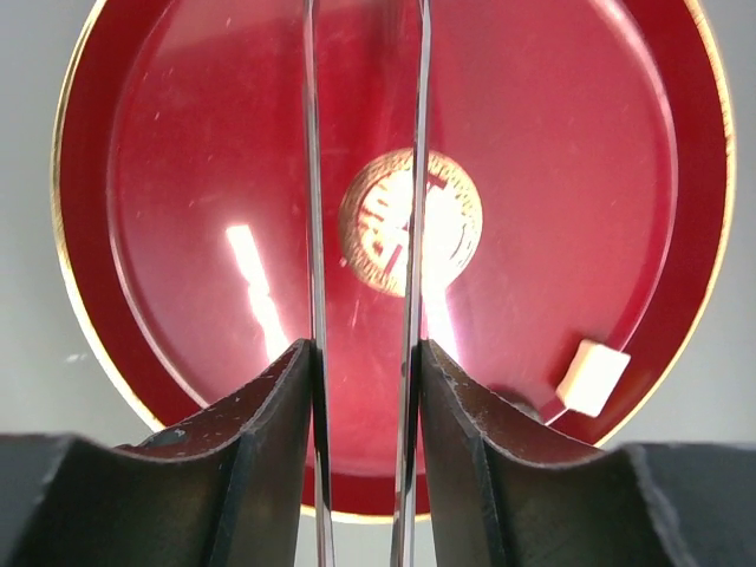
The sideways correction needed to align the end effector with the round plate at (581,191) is 11 cm right.
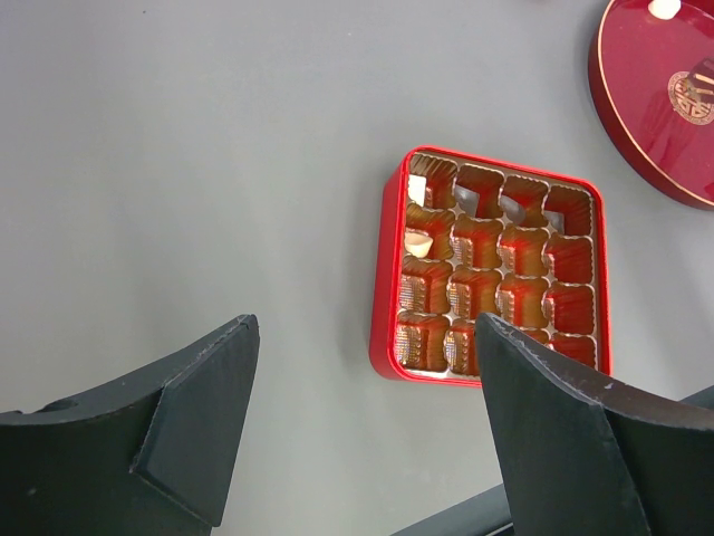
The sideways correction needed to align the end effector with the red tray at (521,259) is 14 cm right.
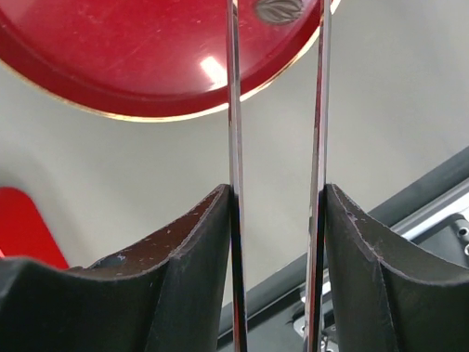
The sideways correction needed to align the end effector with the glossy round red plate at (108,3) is 13 cm left.
